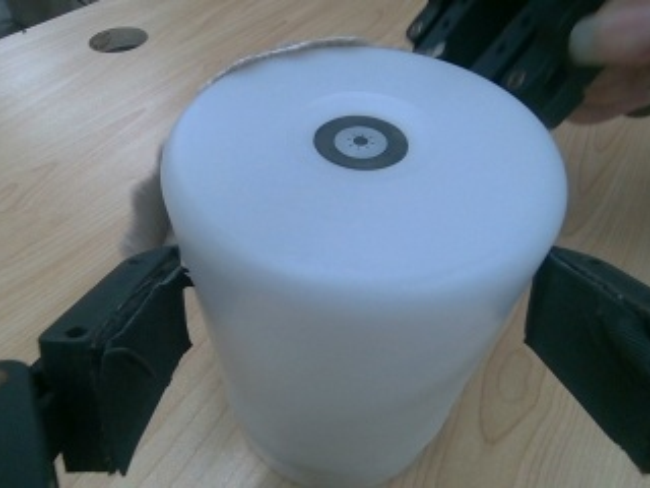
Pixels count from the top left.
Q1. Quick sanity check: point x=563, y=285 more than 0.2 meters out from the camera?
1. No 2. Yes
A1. 1

